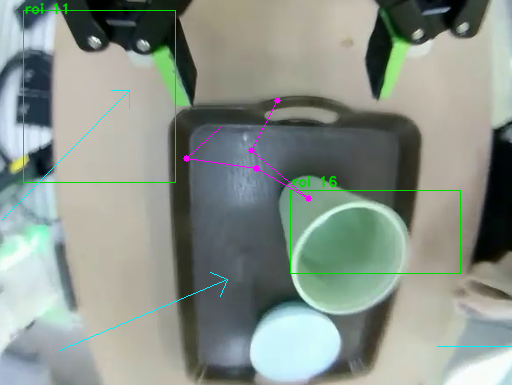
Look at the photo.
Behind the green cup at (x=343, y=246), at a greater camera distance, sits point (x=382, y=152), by 5 cm.
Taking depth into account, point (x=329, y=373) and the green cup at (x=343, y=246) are 26 cm apart.
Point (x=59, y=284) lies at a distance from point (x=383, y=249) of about 59 cm.
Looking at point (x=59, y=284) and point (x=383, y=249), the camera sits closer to point (x=383, y=249).
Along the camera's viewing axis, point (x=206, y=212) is 37 cm out.
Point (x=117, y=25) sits 9 cm from the camera.
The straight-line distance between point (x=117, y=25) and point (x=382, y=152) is 33 cm.
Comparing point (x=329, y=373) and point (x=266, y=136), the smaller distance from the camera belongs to point (x=266, y=136).
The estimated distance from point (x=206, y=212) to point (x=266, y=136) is 11 cm.
